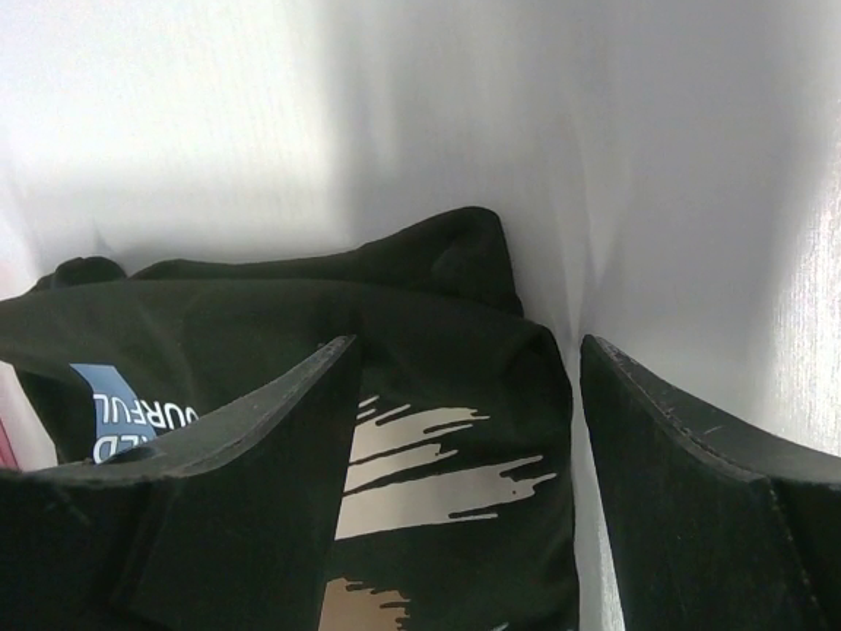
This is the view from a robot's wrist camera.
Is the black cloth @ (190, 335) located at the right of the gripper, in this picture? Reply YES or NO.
NO
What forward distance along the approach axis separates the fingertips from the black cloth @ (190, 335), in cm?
Estimated 2.1 cm.
